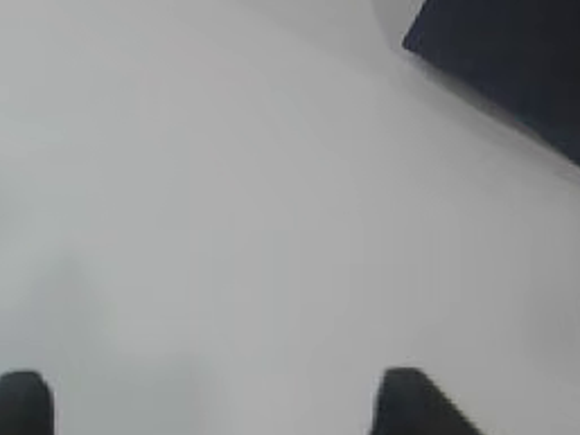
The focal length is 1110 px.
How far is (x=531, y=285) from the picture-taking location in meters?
0.423

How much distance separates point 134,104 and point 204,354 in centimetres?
11.9

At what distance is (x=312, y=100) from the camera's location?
46.8 cm

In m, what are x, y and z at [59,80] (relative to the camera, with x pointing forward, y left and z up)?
(0.464, 0.098, 0.059)

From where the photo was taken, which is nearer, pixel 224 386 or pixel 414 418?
pixel 414 418

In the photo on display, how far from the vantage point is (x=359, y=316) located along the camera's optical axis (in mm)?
411

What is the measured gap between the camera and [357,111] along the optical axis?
465 mm

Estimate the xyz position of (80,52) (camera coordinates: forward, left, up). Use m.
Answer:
(0.474, 0.091, 0.072)

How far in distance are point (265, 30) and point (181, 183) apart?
0.299ft

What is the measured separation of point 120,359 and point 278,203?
90mm

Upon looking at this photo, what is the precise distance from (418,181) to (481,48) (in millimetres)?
58

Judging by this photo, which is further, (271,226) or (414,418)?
(271,226)

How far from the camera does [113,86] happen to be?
1.522 feet

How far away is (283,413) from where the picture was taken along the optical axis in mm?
387

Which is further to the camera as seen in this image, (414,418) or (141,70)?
(141,70)

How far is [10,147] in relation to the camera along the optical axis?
44.2 centimetres

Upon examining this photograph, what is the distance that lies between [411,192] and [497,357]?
0.246 feet

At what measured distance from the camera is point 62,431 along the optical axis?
1.237 feet

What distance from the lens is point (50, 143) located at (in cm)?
44.5

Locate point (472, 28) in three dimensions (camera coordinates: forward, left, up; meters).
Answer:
(0.440, -0.071, 0.074)

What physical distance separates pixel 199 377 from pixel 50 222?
0.087 m
